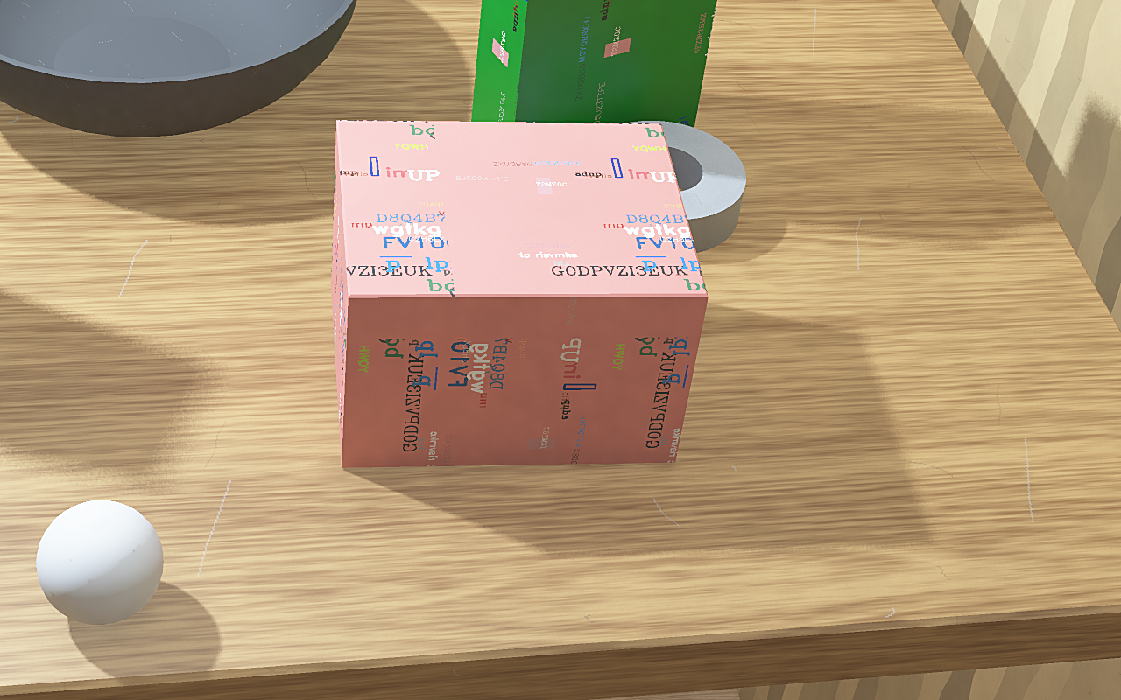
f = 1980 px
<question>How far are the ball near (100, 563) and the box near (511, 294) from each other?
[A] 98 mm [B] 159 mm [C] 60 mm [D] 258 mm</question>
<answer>B</answer>
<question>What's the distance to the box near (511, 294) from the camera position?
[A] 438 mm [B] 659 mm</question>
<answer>B</answer>
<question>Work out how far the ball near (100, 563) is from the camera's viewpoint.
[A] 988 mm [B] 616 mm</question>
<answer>B</answer>
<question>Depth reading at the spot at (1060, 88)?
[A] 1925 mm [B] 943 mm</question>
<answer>B</answer>
